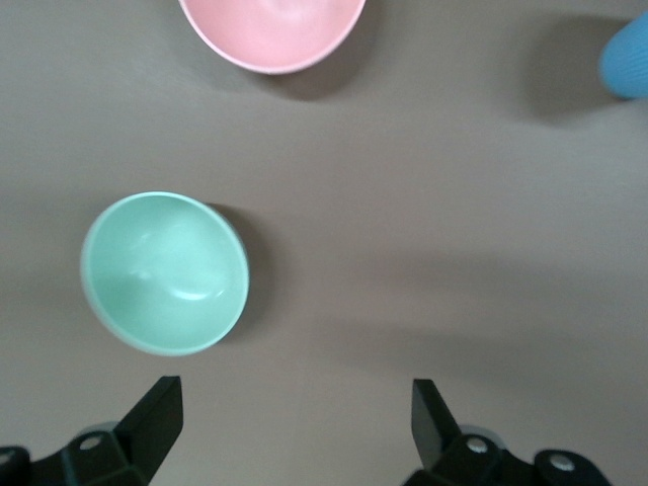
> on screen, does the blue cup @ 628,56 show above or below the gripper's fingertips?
Above.
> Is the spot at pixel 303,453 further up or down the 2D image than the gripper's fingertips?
Down.
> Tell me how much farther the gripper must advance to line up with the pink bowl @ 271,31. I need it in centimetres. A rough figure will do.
17 cm.
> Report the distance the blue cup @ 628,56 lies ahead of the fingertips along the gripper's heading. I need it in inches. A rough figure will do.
5 in.
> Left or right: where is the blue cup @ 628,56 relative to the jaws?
Right.
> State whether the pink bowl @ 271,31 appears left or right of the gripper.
Left.
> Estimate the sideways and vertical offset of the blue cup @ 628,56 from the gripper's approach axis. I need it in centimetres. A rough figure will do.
Right by 22 cm, up by 18 cm.
